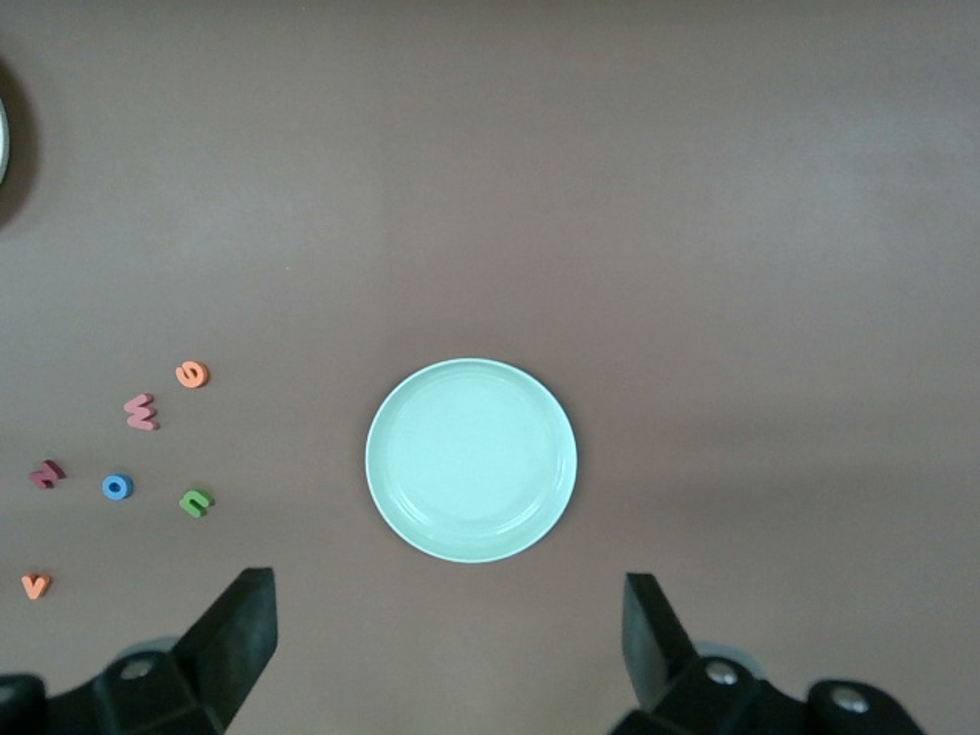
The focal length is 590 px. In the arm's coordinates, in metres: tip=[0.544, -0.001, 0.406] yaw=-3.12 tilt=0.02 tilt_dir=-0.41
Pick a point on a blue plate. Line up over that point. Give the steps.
Blue plate: pixel (470, 460)
Going straight down, the gripper lands at: (486, 387)
Gap right in the image ≈ -0.017 m
Gap up in the image ≈ -0.072 m
Image right, in the arm's axes = (cos(yaw), sin(yaw)) = (cos(-3.12), sin(-3.12)) = (-1.000, -0.022)
Image up, in the arm's axes = (-sin(yaw), cos(yaw)) = (0.022, -1.000)
Move = gap right · image right + gap up · image up = -0.017 · (-1.000, -0.022) + (-0.072) · (0.022, -1.000) = (0.015, 0.072) m
Target = tip + move = (0.544, -0.001) + (0.015, 0.072) = (0.559, 0.071) m
Distance to move = √(0.015² + 0.072²) = 0.074 m
Lined up already (within 0.02 m)? 0.074 ≥ 0.02, so no
